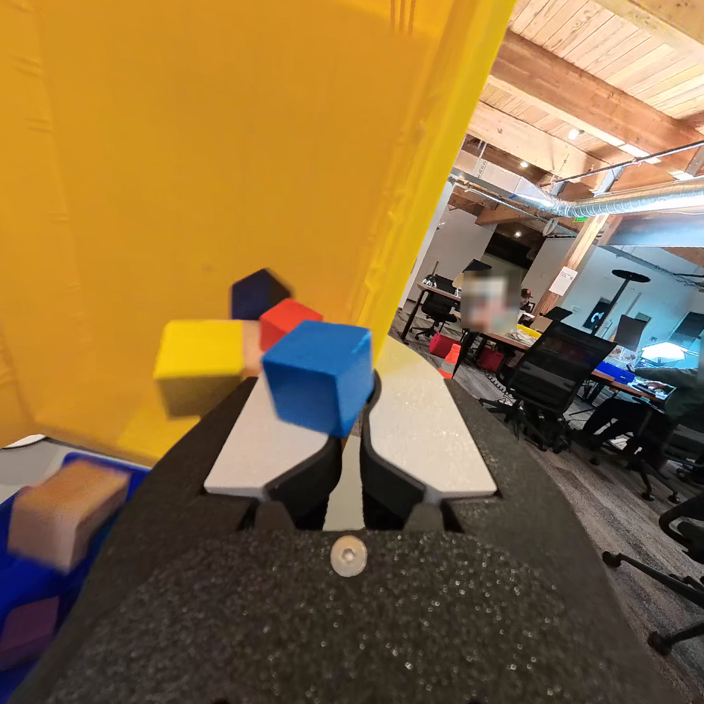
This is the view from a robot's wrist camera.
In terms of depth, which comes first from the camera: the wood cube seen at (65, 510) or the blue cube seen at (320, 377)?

the blue cube

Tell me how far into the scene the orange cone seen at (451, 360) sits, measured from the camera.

171.9 cm

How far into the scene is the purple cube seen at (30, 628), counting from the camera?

20.1 cm

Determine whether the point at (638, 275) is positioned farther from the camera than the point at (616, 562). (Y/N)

Y

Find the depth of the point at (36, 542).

21.2 cm

